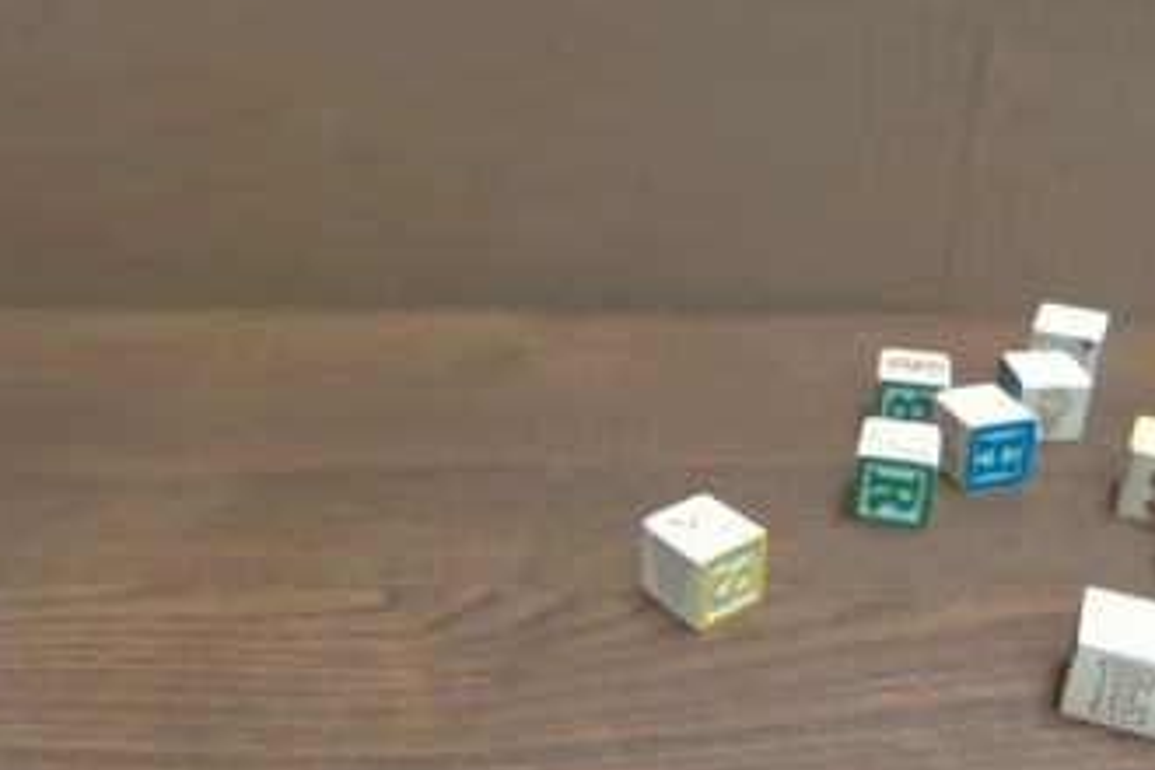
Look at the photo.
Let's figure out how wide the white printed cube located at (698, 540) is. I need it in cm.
approx. 4.6cm
